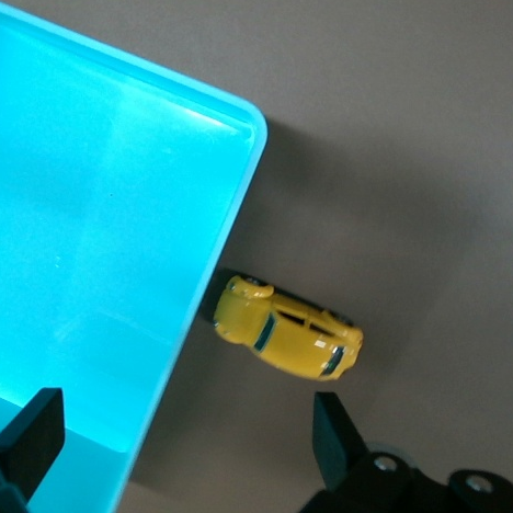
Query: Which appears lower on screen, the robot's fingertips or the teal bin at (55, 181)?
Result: In the 2D image, the robot's fingertips appear lower than the teal bin at (55, 181).
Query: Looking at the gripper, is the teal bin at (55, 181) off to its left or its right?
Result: left
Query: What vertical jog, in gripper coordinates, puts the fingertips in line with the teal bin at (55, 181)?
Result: You'd move 10.3 cm up.
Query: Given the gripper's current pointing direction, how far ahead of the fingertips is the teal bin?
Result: 16.2 cm from the fingertips.
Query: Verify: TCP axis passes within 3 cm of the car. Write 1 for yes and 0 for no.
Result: 0
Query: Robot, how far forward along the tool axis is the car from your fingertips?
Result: The car: 12.0 cm.
